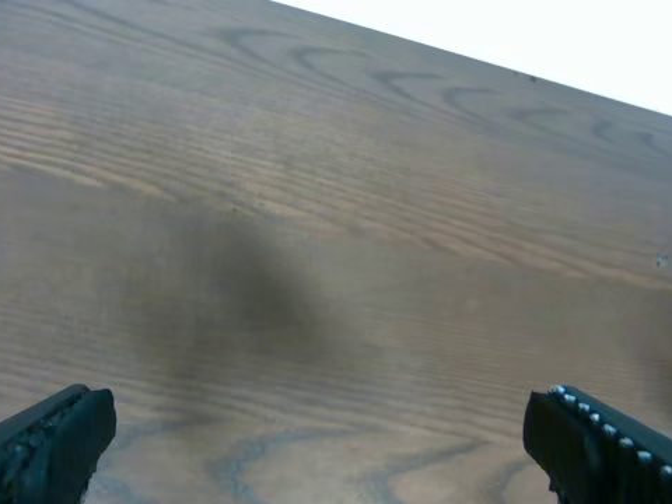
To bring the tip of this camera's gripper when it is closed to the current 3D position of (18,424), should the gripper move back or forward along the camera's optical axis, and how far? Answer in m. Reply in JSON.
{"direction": "back", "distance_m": 0.025}

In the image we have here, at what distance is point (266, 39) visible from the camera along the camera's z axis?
55.5cm

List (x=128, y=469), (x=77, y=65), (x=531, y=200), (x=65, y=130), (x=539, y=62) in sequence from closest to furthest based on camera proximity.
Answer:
(x=128, y=469) < (x=65, y=130) < (x=77, y=65) < (x=531, y=200) < (x=539, y=62)

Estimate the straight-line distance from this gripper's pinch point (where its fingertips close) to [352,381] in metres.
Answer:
0.285

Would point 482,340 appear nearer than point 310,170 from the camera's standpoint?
Yes

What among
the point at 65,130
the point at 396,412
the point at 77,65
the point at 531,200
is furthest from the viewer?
the point at 531,200

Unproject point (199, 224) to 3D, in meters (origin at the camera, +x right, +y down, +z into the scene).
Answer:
(-0.122, -0.024, 0.402)

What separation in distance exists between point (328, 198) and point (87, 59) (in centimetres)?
28.9

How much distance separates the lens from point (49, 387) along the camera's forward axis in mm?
306

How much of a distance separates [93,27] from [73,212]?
0.805 feet

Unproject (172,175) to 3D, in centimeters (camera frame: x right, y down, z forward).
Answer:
(-15.2, -7.1, 42.0)

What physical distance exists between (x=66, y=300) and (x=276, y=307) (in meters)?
0.161

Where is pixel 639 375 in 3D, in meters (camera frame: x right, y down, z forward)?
(0.303, 0.124, 0.458)

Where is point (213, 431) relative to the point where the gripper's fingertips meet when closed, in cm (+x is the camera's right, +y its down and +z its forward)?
(-8.4, 9.5, 22.7)

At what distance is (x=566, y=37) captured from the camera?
2.078 feet

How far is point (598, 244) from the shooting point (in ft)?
1.773

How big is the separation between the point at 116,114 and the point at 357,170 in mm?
247

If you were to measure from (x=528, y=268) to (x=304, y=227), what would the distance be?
24.5 centimetres

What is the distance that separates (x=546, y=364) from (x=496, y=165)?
245 mm

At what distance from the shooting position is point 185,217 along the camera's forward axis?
0.401m

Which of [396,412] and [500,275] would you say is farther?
[500,275]

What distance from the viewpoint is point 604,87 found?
70.1 centimetres

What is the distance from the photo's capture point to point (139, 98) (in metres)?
0.455

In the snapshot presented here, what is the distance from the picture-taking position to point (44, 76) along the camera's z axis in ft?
1.427

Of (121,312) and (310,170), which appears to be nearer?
(121,312)

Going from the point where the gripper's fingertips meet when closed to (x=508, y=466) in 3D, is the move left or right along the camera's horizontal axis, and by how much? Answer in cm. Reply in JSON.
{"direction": "right", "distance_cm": 14.4}

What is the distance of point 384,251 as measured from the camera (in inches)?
17.54
